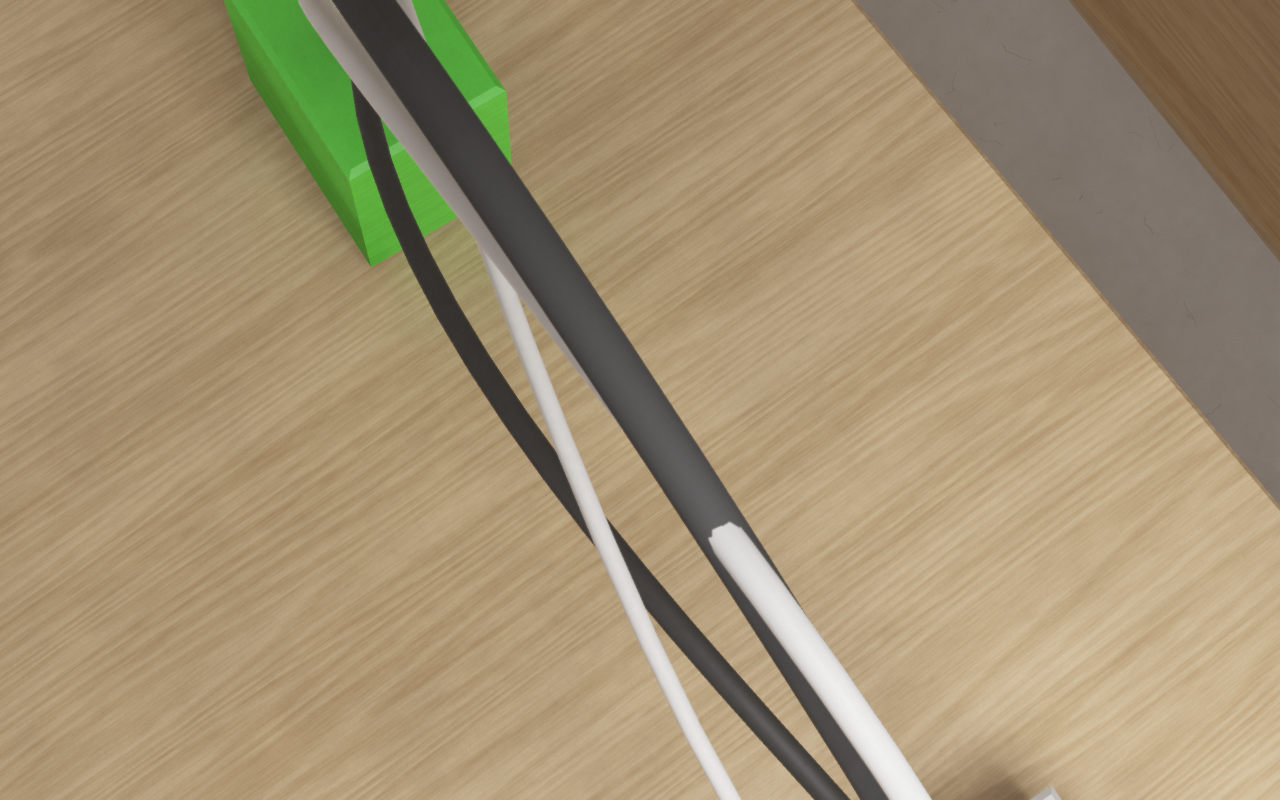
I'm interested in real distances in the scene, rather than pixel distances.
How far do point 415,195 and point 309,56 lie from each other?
5.4cm

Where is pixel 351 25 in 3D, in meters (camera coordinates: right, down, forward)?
(-0.053, -0.068, 0.425)

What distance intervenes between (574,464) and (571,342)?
2.41 inches

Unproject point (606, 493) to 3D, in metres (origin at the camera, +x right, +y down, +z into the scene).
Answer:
(-0.010, 0.028, 0.702)

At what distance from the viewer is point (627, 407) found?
1.353ft

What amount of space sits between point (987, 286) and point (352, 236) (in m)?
0.197

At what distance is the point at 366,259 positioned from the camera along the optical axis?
0.718 metres

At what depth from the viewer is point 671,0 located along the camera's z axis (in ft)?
2.456

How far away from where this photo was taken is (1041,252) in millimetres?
727

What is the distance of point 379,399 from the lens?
708mm

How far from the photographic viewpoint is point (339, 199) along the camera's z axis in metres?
0.695

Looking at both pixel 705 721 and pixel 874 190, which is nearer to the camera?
pixel 705 721

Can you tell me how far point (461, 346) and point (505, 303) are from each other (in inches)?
3.72

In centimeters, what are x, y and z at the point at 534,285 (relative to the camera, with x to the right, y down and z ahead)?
(-1.9, -2.0, 41.1)

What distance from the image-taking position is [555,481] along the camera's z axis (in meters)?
0.539

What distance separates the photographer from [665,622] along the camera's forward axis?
527 mm

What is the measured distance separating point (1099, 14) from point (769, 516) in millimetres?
788

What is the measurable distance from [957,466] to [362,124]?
21.3 centimetres

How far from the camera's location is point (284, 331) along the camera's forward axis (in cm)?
71.4

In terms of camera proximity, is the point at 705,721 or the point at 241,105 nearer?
the point at 705,721
